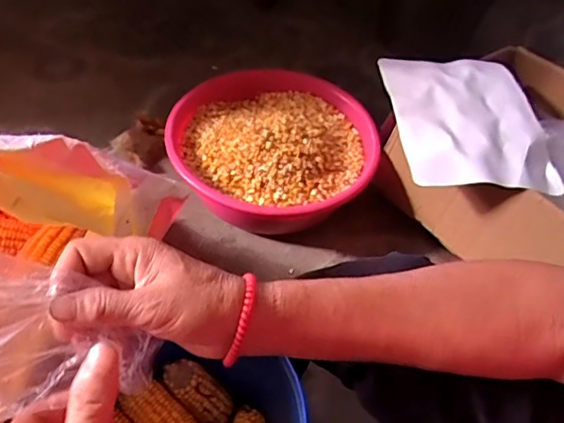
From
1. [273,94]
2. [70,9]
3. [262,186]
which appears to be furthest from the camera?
[70,9]

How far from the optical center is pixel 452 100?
845mm

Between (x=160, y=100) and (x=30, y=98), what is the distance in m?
0.302

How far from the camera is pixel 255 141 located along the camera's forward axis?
33.74 inches

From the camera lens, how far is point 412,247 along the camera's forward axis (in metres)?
0.909

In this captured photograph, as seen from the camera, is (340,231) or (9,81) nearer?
(340,231)

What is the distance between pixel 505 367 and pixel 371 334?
0.092m

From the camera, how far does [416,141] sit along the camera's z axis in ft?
2.569

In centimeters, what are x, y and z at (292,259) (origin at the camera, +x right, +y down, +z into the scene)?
(1.8, 8.4, 90.0)

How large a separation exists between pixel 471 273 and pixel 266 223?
57.1 cm

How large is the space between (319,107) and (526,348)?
2.422ft

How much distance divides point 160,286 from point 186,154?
60.9 cm

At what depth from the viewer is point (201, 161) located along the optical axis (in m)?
0.866

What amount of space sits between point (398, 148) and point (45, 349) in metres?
0.683

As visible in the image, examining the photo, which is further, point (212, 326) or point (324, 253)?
point (324, 253)

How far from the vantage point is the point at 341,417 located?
693mm

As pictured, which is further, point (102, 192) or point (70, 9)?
point (70, 9)

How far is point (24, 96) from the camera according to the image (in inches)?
44.14

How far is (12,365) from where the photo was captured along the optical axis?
0.858 feet

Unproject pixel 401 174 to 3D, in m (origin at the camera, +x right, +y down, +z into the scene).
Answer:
(0.201, -0.062, 0.879)

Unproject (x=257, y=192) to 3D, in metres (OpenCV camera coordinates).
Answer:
(-0.040, -0.031, 0.834)

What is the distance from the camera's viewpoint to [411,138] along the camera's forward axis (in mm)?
786

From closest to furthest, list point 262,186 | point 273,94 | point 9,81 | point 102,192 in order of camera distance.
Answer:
1. point 102,192
2. point 262,186
3. point 273,94
4. point 9,81
